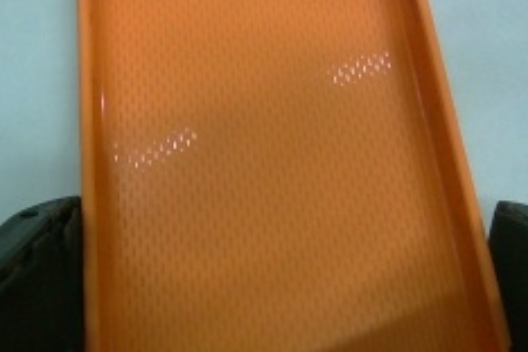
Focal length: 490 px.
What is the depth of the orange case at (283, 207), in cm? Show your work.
True size ≈ 7.1 cm
Opposite edges: (85, 212), (475, 203)
Size in the image = √((475 − 85)² + (212 − 203)²) = 390 px
Depth = focal length × true size ÷ size in the image = 490 × 7.1 ÷ 390 = 8.9 cm
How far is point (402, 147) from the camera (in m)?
0.096
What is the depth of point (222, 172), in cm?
9.5
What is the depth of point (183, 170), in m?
0.095
